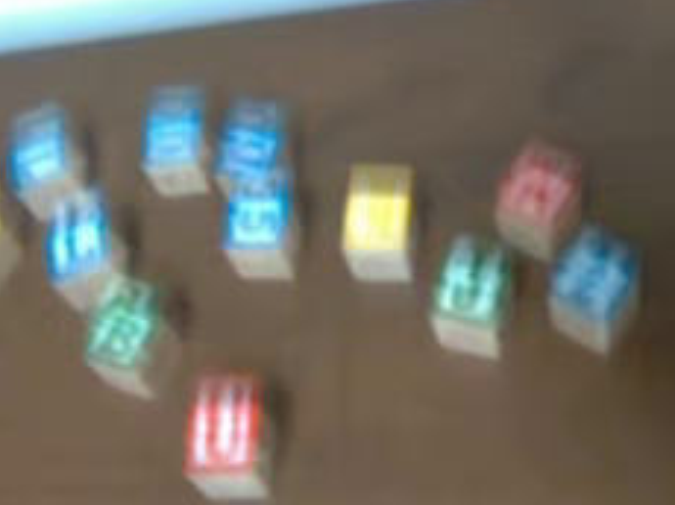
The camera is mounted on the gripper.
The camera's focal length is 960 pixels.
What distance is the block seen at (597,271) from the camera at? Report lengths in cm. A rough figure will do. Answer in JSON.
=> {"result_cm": 42}
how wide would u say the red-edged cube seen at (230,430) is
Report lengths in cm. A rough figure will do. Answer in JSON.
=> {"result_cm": 3}
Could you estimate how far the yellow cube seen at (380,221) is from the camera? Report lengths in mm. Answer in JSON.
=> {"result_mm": 457}
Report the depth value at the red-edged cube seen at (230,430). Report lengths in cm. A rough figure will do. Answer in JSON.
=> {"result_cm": 40}
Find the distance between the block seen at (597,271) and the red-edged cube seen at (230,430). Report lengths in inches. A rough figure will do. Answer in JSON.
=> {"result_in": 7}
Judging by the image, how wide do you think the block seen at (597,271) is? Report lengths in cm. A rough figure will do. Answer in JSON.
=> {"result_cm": 4}
